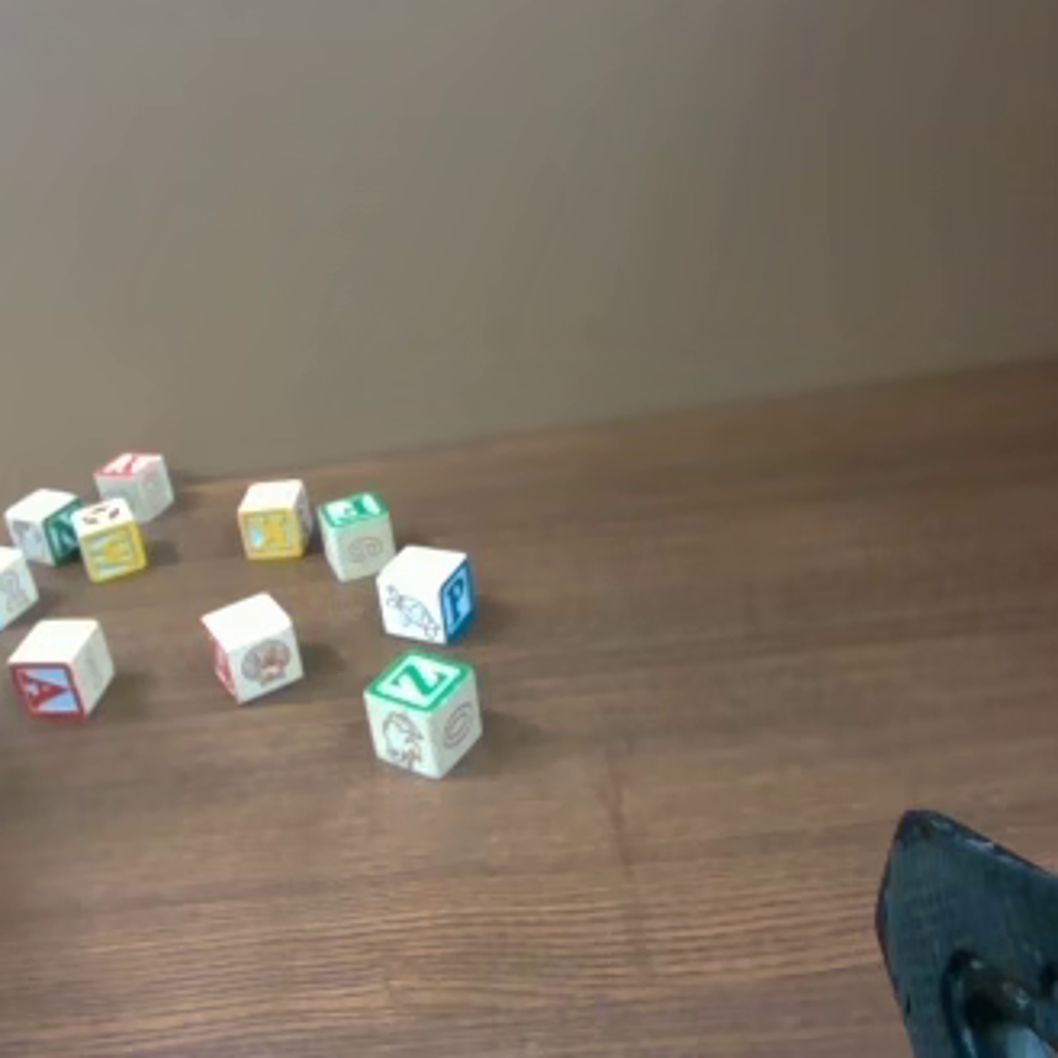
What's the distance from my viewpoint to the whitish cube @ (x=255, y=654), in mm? 427 millimeters.
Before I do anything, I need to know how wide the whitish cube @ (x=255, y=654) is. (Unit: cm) 3.4 centimeters.
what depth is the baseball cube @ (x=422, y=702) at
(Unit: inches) 14.5 inches.
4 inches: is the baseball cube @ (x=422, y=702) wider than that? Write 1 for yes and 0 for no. 0
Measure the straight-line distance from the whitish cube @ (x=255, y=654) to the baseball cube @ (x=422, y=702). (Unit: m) 0.089 meters.
